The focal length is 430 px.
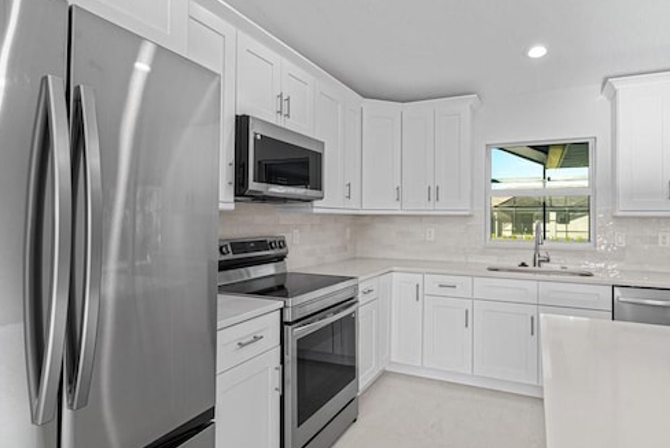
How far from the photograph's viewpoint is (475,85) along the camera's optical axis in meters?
3.45

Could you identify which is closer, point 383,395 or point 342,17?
point 342,17

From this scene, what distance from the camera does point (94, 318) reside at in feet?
3.20

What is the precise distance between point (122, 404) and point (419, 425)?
83.2 inches

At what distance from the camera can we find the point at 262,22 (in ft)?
7.95

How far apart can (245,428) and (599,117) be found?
3.42m

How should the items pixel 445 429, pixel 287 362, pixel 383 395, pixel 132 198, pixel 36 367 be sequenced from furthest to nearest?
pixel 383 395
pixel 445 429
pixel 287 362
pixel 132 198
pixel 36 367

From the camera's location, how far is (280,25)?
96.5 inches

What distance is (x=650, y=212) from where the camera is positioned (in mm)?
2979

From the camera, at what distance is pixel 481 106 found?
3818 mm

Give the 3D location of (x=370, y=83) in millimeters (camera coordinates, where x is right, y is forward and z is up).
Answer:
(292, 3470, 1154)

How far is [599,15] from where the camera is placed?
86.9 inches

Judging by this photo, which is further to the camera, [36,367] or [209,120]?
[209,120]

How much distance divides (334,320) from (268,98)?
1341mm

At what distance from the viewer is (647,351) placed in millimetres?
1213

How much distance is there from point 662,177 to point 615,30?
120cm

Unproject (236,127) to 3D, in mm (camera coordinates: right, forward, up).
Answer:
(-501, 2247, 502)

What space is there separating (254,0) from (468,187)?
90.6 inches

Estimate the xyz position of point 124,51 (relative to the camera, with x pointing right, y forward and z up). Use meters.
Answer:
(-0.52, 1.09, 0.43)

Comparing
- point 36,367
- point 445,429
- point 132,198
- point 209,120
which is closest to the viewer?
point 36,367

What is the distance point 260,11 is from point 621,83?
265 cm

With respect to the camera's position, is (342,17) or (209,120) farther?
(342,17)

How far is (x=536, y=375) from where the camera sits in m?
3.05
